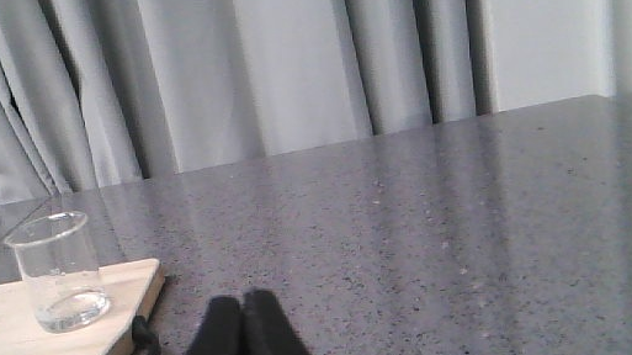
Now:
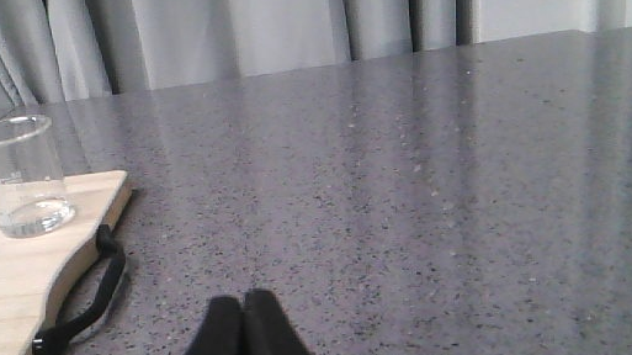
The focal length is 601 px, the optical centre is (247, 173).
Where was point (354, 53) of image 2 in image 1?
[375, 127]
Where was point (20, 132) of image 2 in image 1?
[59, 229]
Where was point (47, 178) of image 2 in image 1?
[84, 271]
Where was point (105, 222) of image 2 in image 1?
[140, 313]
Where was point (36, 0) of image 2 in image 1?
[70, 95]
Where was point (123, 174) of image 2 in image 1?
[156, 262]
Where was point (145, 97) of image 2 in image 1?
[175, 181]
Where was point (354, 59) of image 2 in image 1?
[375, 134]
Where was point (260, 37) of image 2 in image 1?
[283, 117]
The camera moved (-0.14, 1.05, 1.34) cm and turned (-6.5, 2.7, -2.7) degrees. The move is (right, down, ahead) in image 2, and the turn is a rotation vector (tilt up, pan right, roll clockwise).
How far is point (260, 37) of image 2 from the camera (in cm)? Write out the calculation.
Match in image 1: (283, 117)
Lens distortion: small
Without the rotation = (283, 117) rotated by (6.5, -2.7, 2.7) degrees = (259, 48)
Parallax in y = 48 - 37 = 11 px
Pixels from centre = 48 - 173 = -125 px
Depth = (focal length * move down - pixels from centre * move ahead) / parallax = (601 * 1.05 - (-125) * 1.34) / 11 = (631.05 - (-167.5)) / 11 = 798.55 / 11 = 72.6 cm
